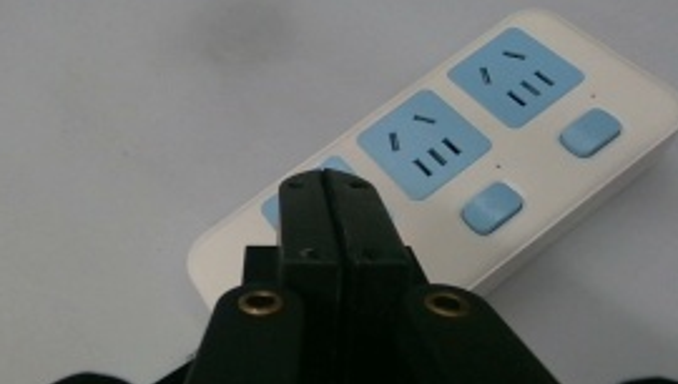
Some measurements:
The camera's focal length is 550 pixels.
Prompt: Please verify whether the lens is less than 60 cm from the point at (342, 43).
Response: yes

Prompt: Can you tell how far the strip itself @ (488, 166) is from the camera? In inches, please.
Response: 7.4 in.

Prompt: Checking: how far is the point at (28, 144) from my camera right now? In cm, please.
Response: 25.4 cm.

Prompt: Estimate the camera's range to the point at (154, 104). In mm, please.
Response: Roughly 254 mm.

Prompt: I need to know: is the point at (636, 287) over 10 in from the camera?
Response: no

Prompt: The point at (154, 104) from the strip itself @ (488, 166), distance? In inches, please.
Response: About 6.2 in apart.

